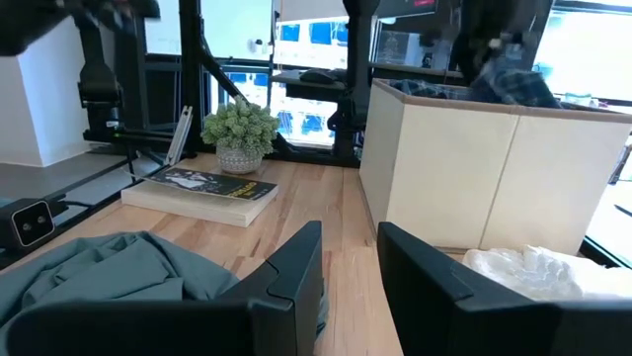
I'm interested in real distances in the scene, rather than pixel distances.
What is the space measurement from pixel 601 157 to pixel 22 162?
11.702 feet

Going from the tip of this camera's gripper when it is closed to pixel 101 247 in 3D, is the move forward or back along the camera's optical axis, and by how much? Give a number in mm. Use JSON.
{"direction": "forward", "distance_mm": 184}

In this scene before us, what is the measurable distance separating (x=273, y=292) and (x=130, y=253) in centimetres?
29.7

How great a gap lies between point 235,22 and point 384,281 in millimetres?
3849

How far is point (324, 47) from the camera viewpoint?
3315mm

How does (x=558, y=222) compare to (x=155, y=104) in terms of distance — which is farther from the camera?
(x=155, y=104)

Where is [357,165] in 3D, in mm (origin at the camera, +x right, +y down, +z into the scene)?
(88, -35, 772)

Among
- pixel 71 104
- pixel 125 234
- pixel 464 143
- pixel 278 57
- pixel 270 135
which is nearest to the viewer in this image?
pixel 125 234

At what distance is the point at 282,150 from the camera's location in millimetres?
793

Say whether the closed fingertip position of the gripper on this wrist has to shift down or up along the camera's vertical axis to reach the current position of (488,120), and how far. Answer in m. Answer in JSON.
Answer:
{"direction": "up", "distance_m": 0.090}

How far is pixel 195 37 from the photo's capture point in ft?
2.298

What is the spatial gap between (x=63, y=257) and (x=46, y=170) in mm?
3038

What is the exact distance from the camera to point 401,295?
82mm

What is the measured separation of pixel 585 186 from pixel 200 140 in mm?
750

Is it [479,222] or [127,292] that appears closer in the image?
[127,292]

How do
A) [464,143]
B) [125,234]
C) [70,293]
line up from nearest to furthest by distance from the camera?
1. [70,293]
2. [125,234]
3. [464,143]

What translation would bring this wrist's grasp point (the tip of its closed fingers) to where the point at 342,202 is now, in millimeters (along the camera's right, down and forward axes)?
(27, 22, 472)

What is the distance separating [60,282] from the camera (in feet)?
0.855

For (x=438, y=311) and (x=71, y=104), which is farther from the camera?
(x=71, y=104)

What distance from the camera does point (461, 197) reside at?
41.9 centimetres

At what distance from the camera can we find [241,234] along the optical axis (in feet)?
1.471

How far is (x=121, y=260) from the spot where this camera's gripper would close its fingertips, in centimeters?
26.9

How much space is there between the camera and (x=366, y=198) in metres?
0.599

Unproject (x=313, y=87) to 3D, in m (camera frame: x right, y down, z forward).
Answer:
(-0.029, -0.324, 1.115)

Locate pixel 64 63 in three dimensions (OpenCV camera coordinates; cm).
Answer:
(-213.7, -96.5, 261.6)

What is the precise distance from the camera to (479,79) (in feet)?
1.478

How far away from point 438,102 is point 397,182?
109 mm
